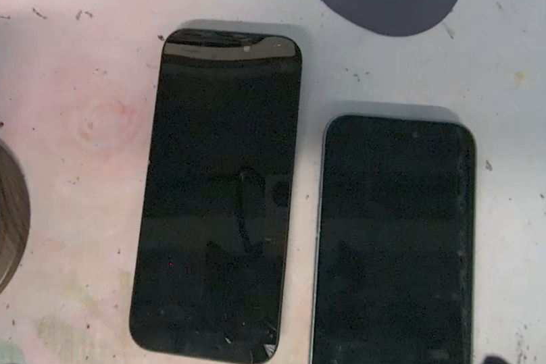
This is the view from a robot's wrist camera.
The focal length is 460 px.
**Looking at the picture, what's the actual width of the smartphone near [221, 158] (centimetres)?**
7.2

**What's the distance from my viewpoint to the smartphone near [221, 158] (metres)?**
0.227

